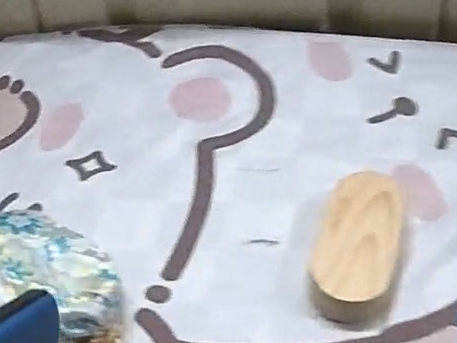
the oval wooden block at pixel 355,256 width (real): 4.5 cm.
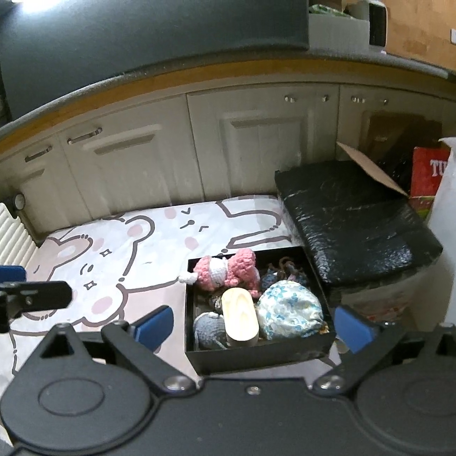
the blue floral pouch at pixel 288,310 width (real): 8.9 cm.
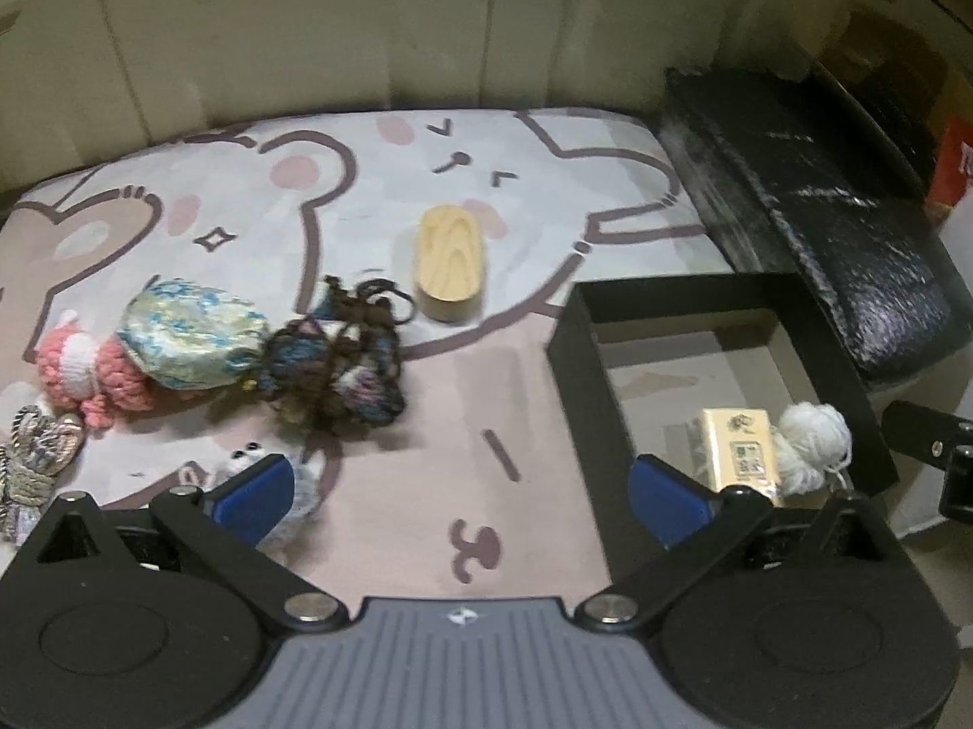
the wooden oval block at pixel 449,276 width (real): 4.7 cm.
